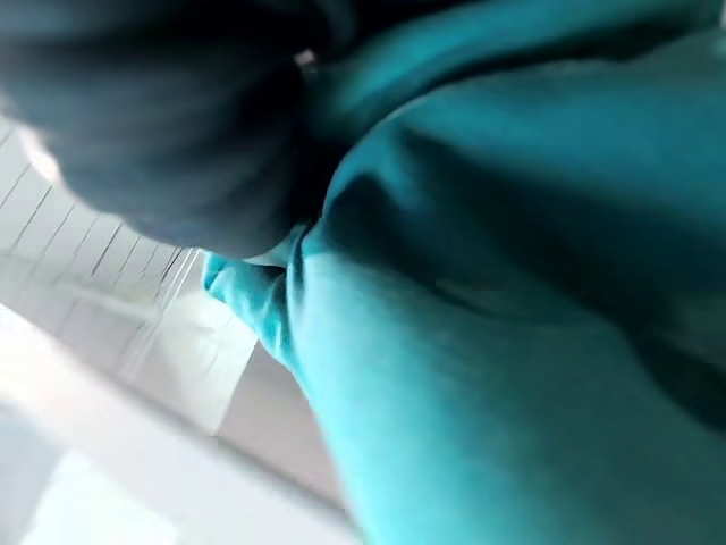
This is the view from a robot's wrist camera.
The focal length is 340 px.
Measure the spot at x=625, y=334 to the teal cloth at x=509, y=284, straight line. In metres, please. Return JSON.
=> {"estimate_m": 0.025}
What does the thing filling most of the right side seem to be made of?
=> It seems to be made of soft, smooth fabric.
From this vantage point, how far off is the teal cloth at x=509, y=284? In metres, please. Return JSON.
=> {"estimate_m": 0.073}
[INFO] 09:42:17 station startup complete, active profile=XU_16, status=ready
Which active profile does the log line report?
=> The log line reports the active profile as XU_16.
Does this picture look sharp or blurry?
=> Mostly blurry
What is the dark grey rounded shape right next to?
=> The dark grey shape is right next to the big teal thing.
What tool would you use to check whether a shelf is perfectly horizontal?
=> A spirit level
